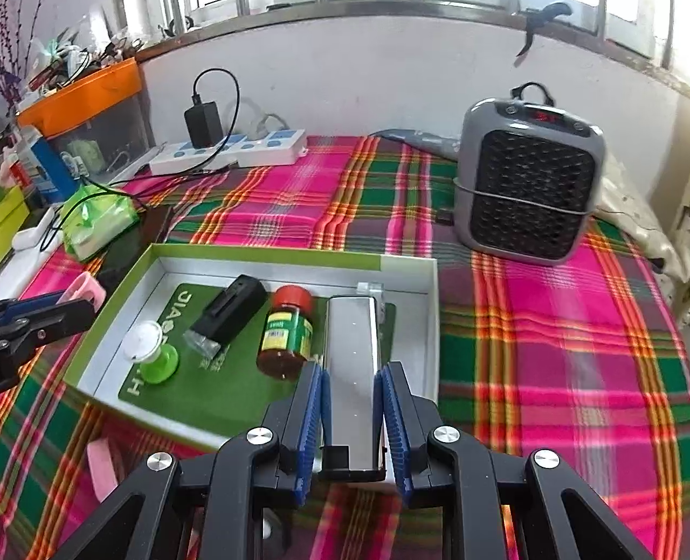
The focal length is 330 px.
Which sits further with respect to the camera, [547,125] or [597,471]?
[547,125]

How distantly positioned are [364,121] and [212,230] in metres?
0.303

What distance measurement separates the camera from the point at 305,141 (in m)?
0.456

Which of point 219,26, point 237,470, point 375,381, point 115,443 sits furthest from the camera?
point 219,26

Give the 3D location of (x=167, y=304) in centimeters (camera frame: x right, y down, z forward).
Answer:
(-15.0, 2.0, 25.3)

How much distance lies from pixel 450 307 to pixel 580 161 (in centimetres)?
14.8

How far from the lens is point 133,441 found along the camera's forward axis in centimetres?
16.9

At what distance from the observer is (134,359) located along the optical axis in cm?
17.8

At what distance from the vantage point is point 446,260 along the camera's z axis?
26.7cm

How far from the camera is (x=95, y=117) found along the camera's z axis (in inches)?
16.14

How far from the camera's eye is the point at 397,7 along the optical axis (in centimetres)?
34.5

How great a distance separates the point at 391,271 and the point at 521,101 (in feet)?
0.531

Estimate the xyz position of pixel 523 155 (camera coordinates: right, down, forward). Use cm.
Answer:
(12.6, -8.9, 19.8)

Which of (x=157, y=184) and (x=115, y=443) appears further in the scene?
(x=157, y=184)

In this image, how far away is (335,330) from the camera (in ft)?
0.435

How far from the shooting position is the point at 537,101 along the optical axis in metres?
0.373

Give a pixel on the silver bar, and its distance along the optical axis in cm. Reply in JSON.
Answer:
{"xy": [353, 353], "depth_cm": 12.4}

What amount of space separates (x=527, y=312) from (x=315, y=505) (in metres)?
0.197
